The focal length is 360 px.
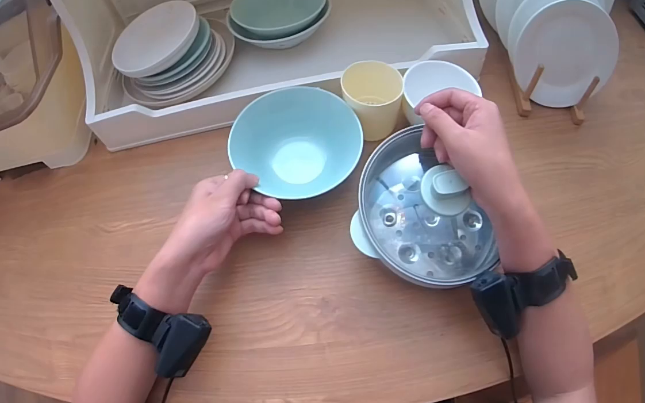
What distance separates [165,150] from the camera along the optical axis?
1.526 feet

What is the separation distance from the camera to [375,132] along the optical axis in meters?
0.426

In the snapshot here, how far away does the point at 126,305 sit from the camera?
0.935ft

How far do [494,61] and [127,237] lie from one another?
1.936 feet

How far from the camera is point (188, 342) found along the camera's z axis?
284mm

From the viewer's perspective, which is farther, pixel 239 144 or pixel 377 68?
pixel 377 68

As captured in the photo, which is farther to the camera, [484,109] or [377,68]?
[377,68]

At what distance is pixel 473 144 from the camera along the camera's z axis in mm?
284

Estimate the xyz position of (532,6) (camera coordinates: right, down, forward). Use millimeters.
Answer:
(294, -247, 364)

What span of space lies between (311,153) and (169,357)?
271mm

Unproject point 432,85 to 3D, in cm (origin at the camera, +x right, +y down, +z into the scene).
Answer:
(13.8, -13.8, 40.6)

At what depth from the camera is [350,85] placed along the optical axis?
0.489 m

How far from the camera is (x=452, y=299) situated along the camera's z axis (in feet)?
1.193

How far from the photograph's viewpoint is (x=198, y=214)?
31.6cm

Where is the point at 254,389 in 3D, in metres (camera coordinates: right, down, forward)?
(-0.065, 0.201, 0.334)

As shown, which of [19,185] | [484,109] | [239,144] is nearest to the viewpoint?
[484,109]

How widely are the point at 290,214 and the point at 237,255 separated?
0.264ft

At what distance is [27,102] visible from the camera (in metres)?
0.329

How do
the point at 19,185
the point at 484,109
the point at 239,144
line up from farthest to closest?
the point at 19,185 > the point at 239,144 > the point at 484,109

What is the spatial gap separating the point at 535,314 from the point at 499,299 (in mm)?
46

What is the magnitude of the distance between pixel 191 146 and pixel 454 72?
36.7 cm

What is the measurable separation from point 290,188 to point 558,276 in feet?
0.974
